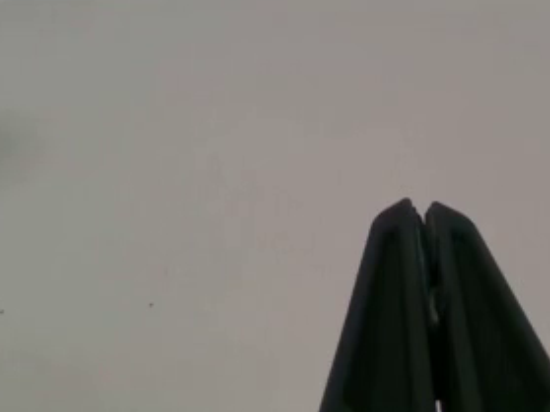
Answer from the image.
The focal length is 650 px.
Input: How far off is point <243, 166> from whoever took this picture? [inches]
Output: Depth: 18.4 in.
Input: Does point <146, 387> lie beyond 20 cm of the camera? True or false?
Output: True
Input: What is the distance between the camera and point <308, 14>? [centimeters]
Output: Somewhere near 62.8 cm.
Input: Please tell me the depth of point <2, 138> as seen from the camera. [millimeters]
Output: Point <2, 138> sits about 523 mm away.
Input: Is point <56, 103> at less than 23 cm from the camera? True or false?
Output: False
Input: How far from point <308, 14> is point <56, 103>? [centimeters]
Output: ~24.1 cm
